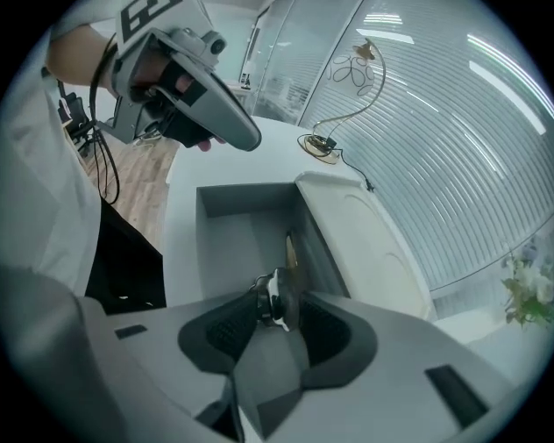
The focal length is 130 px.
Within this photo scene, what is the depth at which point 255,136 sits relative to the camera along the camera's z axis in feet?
0.354

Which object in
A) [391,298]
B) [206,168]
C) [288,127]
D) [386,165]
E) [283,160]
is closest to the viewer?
[391,298]

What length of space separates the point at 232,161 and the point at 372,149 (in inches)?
20.77

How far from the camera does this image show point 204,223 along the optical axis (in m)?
0.152

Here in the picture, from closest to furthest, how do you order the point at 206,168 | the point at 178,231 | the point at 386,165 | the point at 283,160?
the point at 178,231 → the point at 206,168 → the point at 283,160 → the point at 386,165

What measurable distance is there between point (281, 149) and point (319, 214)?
320 mm

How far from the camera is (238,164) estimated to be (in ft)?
0.898

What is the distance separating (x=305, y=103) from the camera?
646 mm

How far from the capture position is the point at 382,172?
410mm

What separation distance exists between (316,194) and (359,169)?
0.488 meters

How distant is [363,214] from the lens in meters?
0.175

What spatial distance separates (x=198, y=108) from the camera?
2.94 inches

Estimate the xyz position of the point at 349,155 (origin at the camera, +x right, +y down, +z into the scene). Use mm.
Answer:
(330, -301, 527)

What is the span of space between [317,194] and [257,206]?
8.8 centimetres

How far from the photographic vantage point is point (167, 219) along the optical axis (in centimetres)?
15.5

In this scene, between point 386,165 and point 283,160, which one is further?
point 386,165

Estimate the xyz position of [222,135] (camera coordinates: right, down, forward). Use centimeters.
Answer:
(-4.8, -7.6, 10.1)

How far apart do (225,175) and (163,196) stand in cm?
104.8

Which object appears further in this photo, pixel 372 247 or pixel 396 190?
pixel 396 190

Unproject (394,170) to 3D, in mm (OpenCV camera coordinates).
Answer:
(424, -184, 367)

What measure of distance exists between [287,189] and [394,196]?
0.463 m

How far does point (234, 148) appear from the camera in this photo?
306 mm
